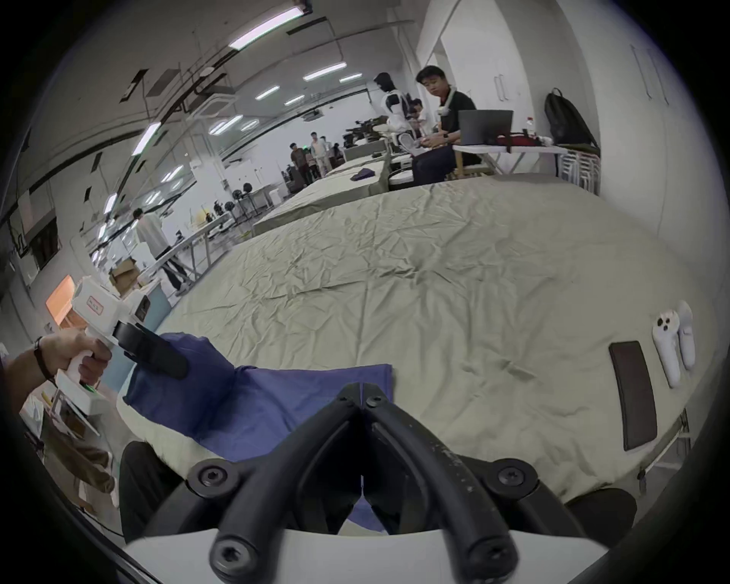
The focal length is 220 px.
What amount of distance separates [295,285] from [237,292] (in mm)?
260

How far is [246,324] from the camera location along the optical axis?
47.4 cm

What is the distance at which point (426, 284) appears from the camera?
39.8 centimetres

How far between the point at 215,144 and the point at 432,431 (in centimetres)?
962.6

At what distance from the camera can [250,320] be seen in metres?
0.484

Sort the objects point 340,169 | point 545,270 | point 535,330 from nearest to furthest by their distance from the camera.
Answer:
point 535,330 < point 545,270 < point 340,169

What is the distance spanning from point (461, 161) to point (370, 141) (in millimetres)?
4956

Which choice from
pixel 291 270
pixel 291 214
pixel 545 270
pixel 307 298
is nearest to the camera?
pixel 545 270

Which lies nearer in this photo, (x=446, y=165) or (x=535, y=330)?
(x=535, y=330)

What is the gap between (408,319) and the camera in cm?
34.7

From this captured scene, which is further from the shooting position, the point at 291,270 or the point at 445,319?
the point at 291,270

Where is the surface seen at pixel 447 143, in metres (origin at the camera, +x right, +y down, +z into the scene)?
(0.566, -1.029, 1.189)

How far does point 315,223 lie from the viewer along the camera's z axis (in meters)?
0.926

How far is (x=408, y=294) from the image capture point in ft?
1.288

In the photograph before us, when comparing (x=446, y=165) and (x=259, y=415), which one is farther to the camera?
(x=446, y=165)

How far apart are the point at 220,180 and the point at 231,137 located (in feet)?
6.066

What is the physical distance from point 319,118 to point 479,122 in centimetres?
742.2

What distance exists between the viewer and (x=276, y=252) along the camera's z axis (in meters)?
0.794

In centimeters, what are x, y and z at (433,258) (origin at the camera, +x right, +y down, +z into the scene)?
(14.9, -7.5, 45.3)

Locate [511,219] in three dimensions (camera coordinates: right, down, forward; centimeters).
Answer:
(40.7, -20.4, 49.0)

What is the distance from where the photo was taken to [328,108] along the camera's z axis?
5.505 metres

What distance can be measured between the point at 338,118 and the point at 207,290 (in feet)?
25.346

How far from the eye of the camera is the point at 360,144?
16.275 feet
